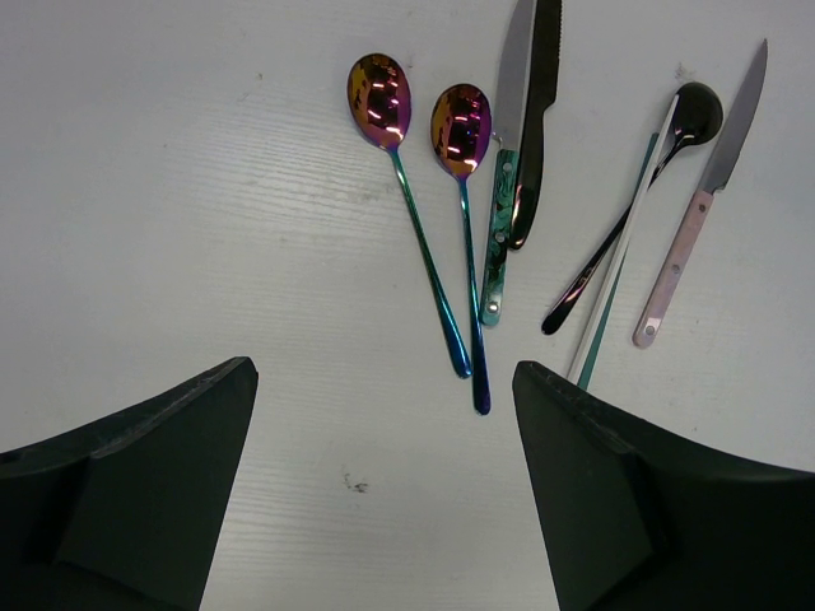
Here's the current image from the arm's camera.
Would lining up on the pink-handled knife at (x=717, y=175) mean heading right?
Options: No | Yes
Yes
How far off are the gripper fingertips from the white stick at (x=618, y=260)?
Options: 23.7 centimeters | 38.3 centimeters
23.7 centimeters
Looking at the fingertips, which is closer: the green-handled knife at (x=511, y=96) or the black spoon at (x=697, y=115)?
Options: the green-handled knife | the black spoon
the green-handled knife
How far apart are the fingertips and the black knife at (x=544, y=64)?
Options: 27.2 centimeters | 14.8 centimeters | 49.8 centimeters | 91.2 centimeters
27.2 centimeters
